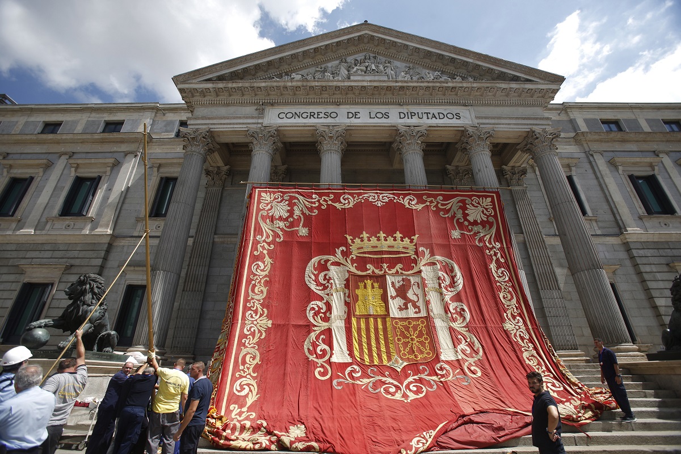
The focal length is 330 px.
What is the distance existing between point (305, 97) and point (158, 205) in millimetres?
9247

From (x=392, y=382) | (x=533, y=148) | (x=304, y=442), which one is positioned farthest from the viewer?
(x=533, y=148)

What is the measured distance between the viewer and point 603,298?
10508 millimetres

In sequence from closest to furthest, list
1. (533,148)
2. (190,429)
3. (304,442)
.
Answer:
(190,429)
(304,442)
(533,148)

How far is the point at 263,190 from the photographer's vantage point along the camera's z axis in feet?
34.7

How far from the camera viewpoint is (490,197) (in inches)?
425

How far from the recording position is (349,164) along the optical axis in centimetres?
1720

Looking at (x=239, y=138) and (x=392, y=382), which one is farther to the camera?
(x=239, y=138)

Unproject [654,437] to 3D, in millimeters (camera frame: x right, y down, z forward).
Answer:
(5220, 3504, 5500)

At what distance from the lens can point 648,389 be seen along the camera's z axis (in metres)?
7.63

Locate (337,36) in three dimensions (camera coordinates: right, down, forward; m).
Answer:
(-0.15, -9.09, 15.80)

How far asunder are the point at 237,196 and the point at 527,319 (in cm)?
1346

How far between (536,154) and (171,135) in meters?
18.6

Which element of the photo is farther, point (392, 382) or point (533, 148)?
point (533, 148)

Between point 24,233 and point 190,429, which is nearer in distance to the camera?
point 190,429

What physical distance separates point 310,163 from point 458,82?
312 inches

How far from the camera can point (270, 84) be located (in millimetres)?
14422

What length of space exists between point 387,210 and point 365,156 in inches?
299

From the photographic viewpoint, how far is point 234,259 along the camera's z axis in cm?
1497

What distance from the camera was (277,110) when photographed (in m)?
14.4

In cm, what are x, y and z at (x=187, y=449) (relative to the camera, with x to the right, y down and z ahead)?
(-202, 293, 436)

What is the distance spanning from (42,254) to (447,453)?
18.8m

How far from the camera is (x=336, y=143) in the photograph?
13.5 metres
